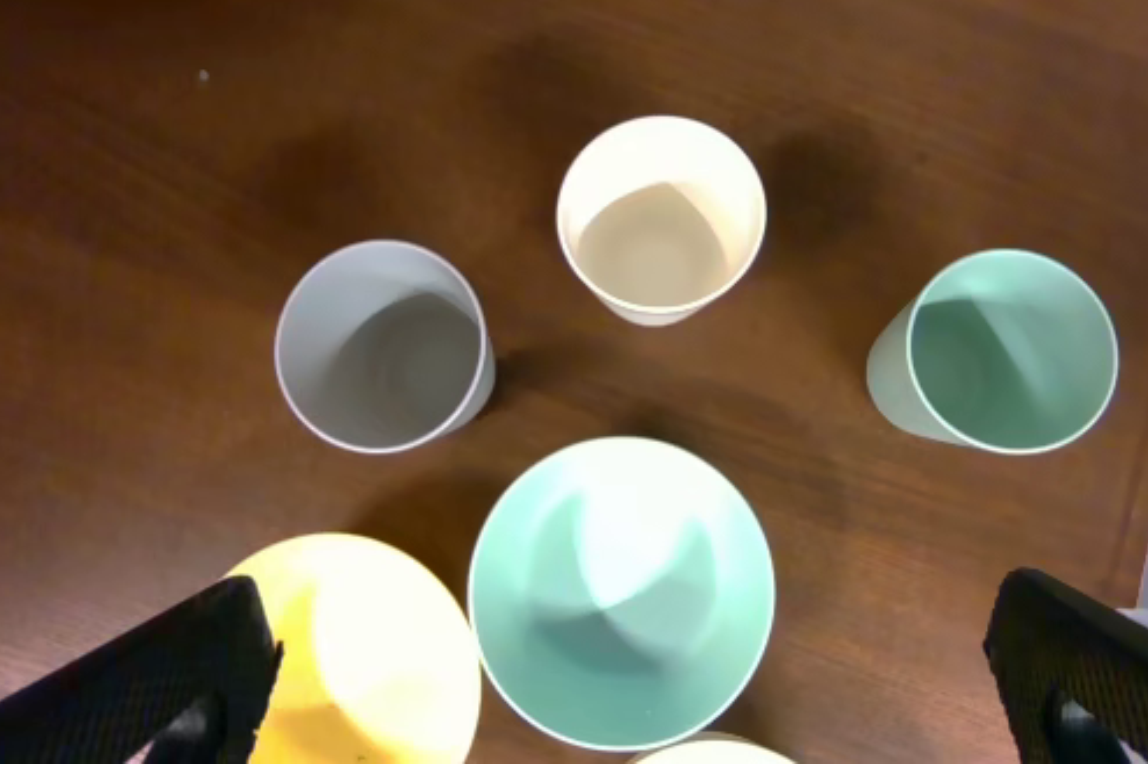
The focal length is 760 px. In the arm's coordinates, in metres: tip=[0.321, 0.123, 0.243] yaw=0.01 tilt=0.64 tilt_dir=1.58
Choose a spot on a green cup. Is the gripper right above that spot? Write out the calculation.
Green cup: at (991, 372)
Spot straight below the gripper: (633, 522)
Offset right in the picture ≈ 0.164 m
Offset up in the picture ≈ 0.069 m
Picture right, in the arm's axes = (cos(yaw), sin(yaw)) = (cos(0.01), sin(0.01)) = (1.000, 0.010)
Picture up, in the arm's axes = (-sin(yaw), cos(yaw)) = (-0.010, 1.000)
Move = offset right × picture right + offset up × picture up = 0.164 × (1.000, 0.010) + 0.069 × (-0.010, 1.000) = (0.163, 0.071) m
Target = tip + move = (0.321, 0.123) + (0.163, 0.071) = (0.484, 0.194) m
Length of the move = √(0.163² + 0.071²) = 0.178 m
Lined up (within 0.02 m)? 0.178 ≥ 0.02, so no
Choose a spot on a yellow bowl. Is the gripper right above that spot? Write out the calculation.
Yellow bowl: at (375, 697)
Spot straight below the gripper: (633, 522)
Offset right in the picture ≈ -0.114 m
Offset up in the picture ≈ -0.077 m
Picture right, in the arm's axes = (cos(yaw), sin(yaw)) = (cos(0.01), sin(0.01)) = (1.000, 0.010)
Picture up, in the arm's axes = (-sin(yaw), cos(yaw)) = (-0.010, 1.000)
Move = offset right × picture right + offset up × picture up = -0.114 × (1.000, 0.010) + (-0.077) × (-0.010, 1.000) = (-0.113, -0.078) m
Target = tip + move = (0.321, 0.123) + (-0.113, -0.078) = (0.208, 0.045) m
Length of the move = √((-0.113)² + (-0.078)²) = 0.137 m
Lined up (within 0.02 m)? 0.137 ≥ 0.02, so no
